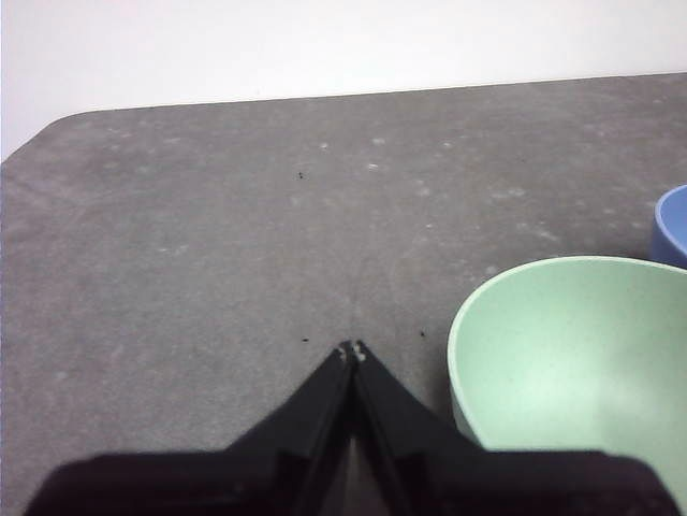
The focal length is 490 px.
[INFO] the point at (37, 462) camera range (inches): 9.8
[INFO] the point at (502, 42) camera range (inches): 30.0
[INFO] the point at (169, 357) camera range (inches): 12.1
